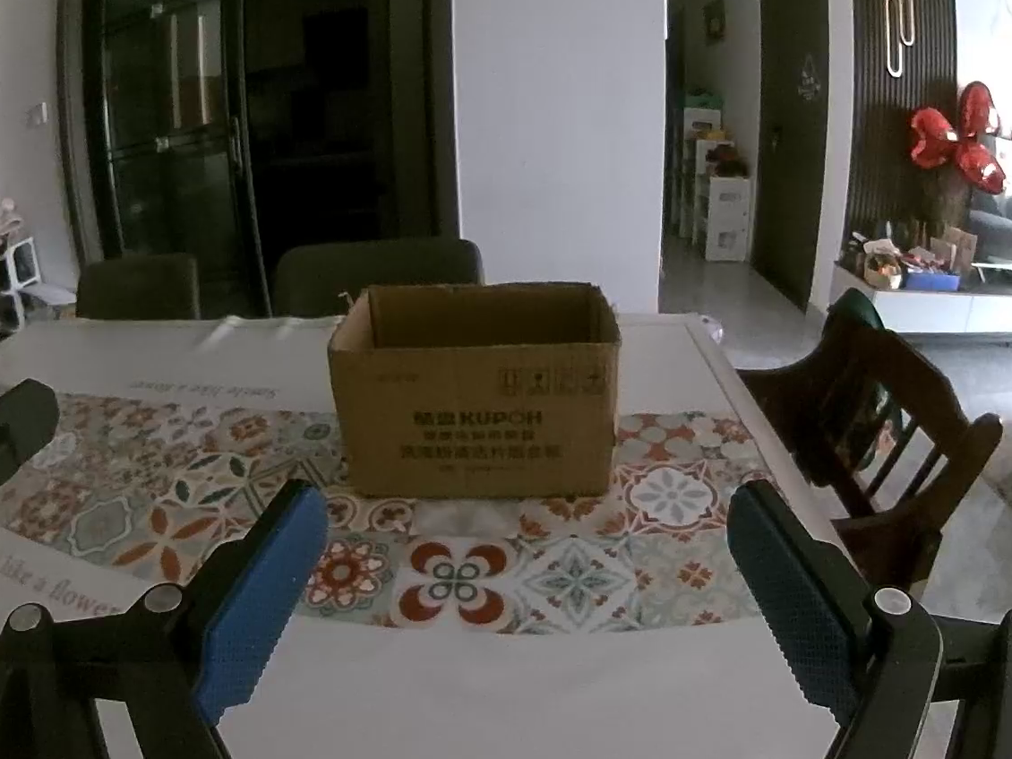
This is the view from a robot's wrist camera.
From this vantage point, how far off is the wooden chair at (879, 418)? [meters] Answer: 0.596 meters
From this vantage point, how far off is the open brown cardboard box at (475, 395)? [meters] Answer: 0.425 meters
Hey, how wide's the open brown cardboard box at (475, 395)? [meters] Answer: 0.227 meters
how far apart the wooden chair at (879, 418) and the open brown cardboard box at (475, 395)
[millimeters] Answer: 520 millimeters
